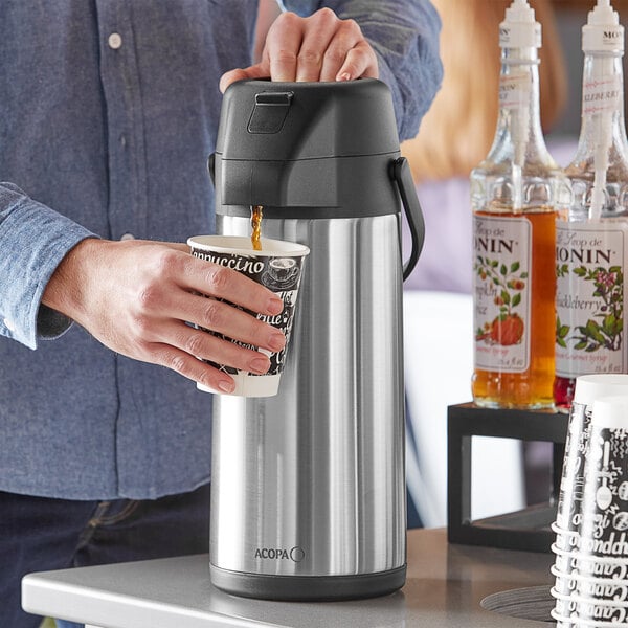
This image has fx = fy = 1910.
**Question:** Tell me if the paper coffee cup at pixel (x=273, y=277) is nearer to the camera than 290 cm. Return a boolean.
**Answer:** True

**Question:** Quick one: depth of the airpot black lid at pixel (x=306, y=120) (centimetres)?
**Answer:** Around 143.3 cm

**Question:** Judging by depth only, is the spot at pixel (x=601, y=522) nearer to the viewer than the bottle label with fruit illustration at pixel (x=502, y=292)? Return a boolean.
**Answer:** True

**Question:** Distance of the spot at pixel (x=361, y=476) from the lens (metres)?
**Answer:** Around 1.463 m

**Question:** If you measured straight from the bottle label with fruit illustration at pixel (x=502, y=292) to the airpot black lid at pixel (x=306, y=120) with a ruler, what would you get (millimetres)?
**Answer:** Around 290 mm

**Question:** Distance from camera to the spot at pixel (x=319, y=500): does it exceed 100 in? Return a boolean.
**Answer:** False

